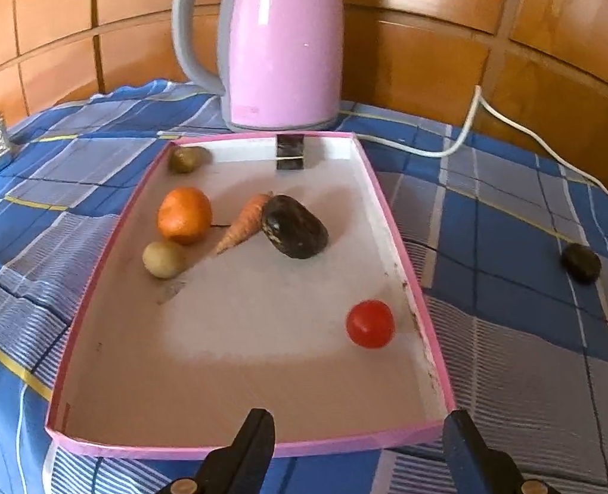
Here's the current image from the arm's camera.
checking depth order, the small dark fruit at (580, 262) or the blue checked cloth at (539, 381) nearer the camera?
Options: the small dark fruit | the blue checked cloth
the blue checked cloth
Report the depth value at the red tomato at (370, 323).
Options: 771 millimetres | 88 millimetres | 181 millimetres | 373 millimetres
181 millimetres
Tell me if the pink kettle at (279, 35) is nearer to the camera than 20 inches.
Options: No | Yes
Yes
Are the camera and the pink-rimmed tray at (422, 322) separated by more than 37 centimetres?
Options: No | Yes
No
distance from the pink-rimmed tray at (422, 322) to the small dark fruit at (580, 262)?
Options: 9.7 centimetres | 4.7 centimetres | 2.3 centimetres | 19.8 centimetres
19.8 centimetres
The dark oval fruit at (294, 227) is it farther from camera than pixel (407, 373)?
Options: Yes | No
Yes
